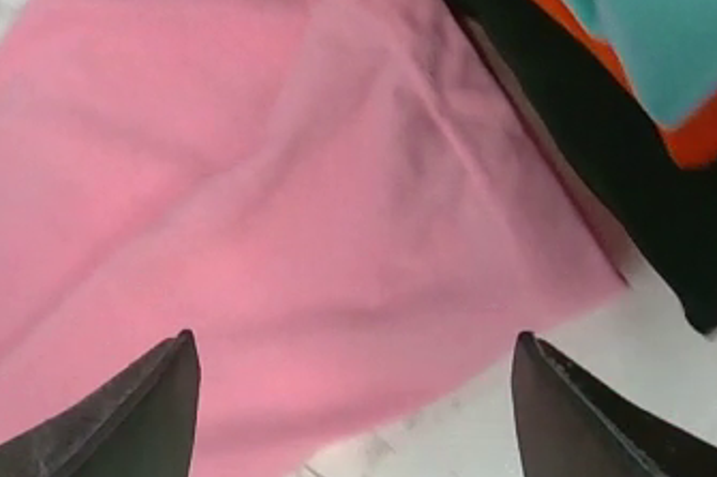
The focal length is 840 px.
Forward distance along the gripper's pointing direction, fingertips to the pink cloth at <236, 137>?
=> About 14.1 cm, forward only.
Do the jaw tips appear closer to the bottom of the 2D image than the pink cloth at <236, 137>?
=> Yes.
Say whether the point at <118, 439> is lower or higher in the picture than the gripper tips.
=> The point at <118, 439> is lower in the picture.
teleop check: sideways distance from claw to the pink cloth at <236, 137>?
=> For the pink cloth at <236, 137>: 4.3 cm to the left.
